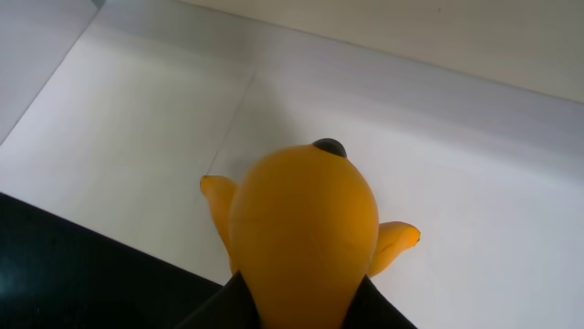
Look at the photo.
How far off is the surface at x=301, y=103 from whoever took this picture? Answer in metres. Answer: 0.217
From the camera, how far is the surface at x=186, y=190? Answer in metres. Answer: 0.198
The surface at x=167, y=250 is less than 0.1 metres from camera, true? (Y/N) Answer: N
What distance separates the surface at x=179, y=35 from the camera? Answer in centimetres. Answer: 24.7
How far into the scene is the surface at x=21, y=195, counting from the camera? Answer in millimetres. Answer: 204
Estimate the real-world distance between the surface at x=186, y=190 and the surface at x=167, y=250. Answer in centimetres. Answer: 4.0
